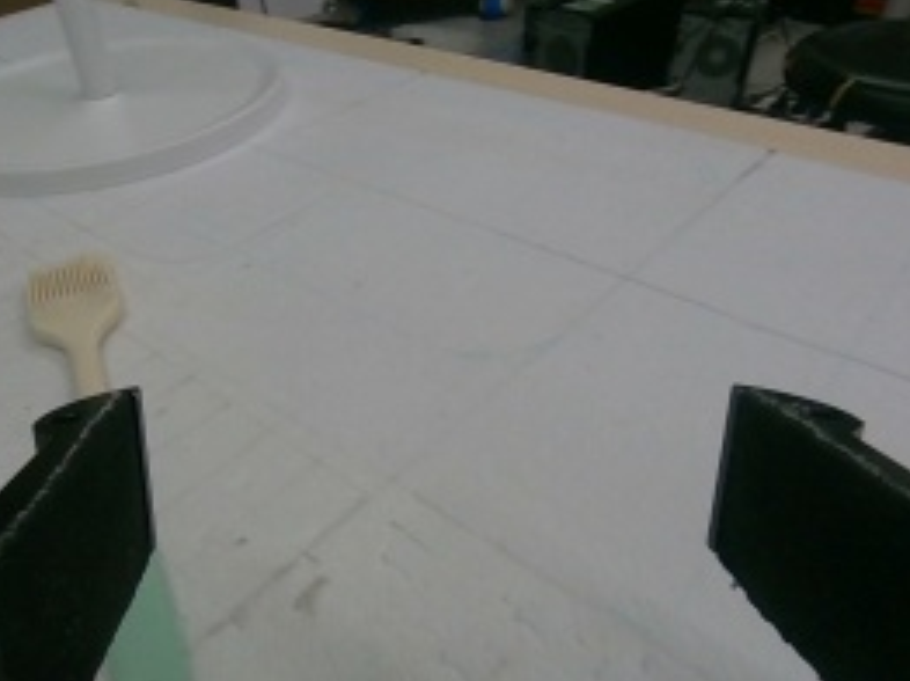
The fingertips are 6.9 cm off the table.
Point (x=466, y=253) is 0.0 cm above the table.
